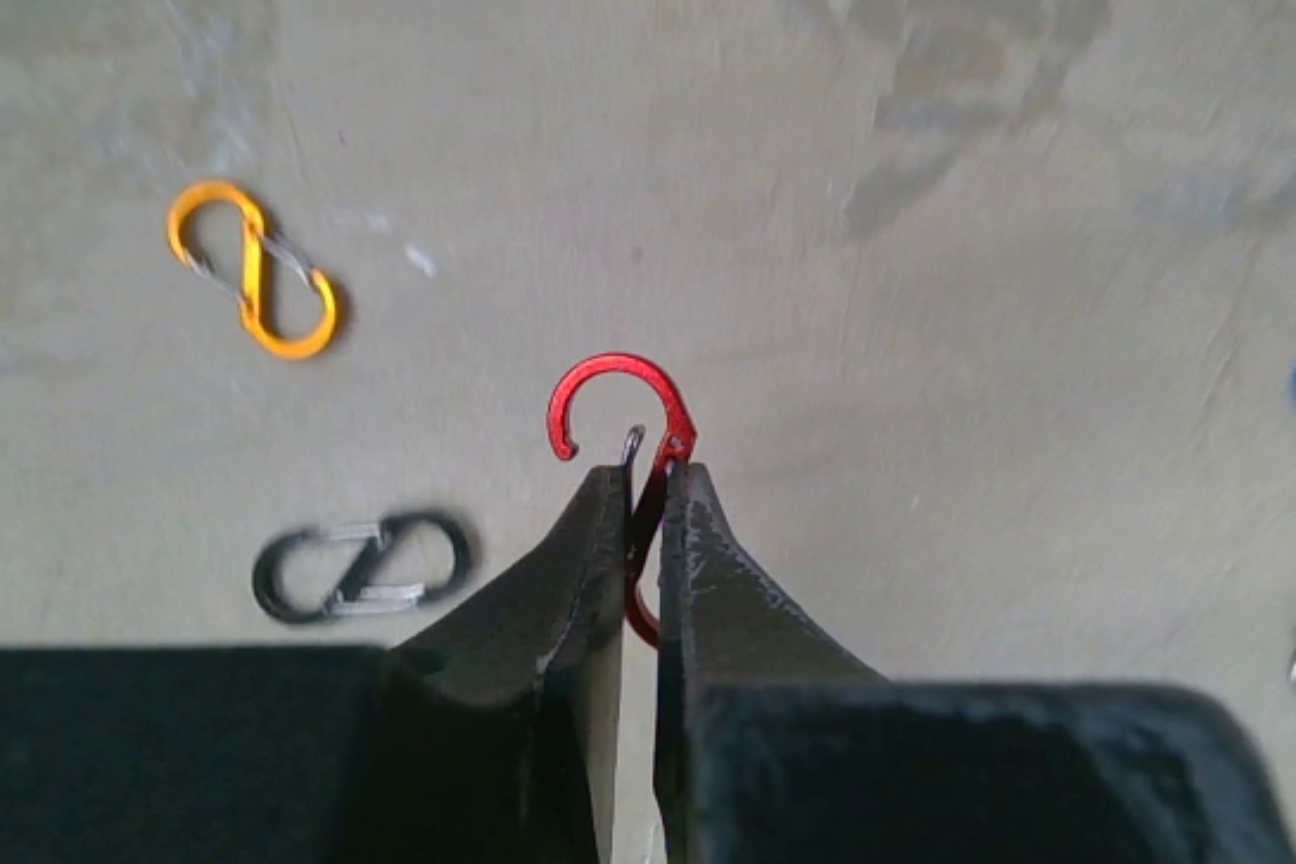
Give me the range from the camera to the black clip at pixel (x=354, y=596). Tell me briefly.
It's roughly 21.7 centimeters from the lens.
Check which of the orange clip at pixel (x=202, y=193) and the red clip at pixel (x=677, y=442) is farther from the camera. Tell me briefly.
The orange clip is the farther one.
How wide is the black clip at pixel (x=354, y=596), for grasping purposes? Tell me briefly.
Approximately 2.1 centimeters.
